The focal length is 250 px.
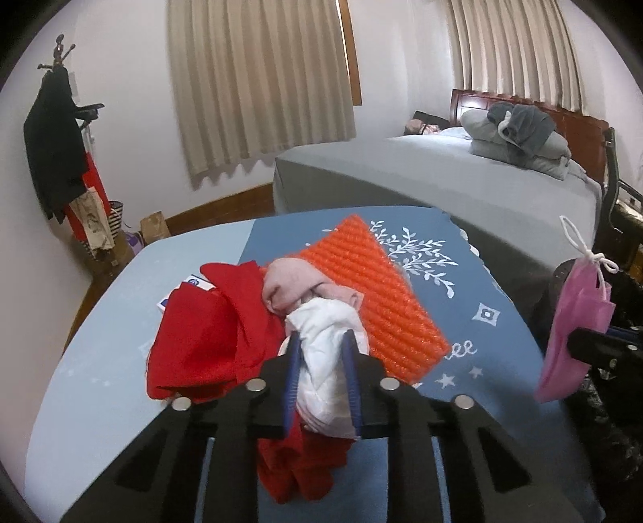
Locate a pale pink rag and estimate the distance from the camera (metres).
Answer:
[289,290], 0.146 metres

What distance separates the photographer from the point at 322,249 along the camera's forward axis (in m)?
0.203

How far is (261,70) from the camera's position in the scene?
4.652 ft

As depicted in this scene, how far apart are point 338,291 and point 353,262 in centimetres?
4.5

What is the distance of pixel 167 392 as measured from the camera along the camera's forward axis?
0.109m

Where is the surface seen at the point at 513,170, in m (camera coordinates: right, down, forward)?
(0.965, -0.518, 0.869)

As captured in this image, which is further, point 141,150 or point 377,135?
point 377,135

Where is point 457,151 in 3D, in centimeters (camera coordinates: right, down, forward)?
(85.9, -77.5, 124.3)

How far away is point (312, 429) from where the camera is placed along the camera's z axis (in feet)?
0.317

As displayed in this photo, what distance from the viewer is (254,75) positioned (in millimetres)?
1423

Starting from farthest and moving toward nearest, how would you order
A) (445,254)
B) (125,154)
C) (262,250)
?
(125,154)
(262,250)
(445,254)

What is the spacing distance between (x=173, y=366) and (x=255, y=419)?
80 millimetres

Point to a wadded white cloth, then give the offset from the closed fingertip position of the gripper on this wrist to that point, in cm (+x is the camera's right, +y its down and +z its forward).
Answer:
(325, 362), offset (0.2, 0.4, -2.6)

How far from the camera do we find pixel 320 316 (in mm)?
117

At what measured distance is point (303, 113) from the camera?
5.775 ft

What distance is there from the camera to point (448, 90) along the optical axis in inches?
74.17

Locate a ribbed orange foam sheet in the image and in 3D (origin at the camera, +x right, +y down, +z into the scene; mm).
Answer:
[385,290], at (43, 11, 160)

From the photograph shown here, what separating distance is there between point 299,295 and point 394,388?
0.274ft

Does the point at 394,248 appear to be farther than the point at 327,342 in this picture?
Yes

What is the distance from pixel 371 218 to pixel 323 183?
785 mm
